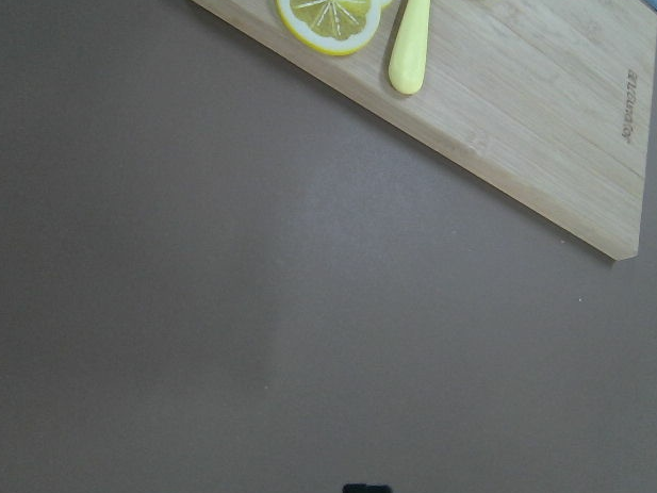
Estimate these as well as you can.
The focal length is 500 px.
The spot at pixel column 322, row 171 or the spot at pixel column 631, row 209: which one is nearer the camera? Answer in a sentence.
That's the spot at pixel column 322, row 171.
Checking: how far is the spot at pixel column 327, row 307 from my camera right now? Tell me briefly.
Depth: 0.252 meters.
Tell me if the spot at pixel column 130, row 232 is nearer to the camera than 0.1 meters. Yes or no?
No
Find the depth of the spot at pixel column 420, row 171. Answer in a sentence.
It's about 0.299 meters away.
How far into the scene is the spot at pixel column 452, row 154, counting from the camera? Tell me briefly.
Around 0.305 meters.
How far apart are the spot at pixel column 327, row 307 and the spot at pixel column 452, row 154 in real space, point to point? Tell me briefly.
Straight line: 0.128 meters.
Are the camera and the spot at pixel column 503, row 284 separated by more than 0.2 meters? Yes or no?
Yes
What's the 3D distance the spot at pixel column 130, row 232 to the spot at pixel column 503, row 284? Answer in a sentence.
My estimate is 0.214 meters.
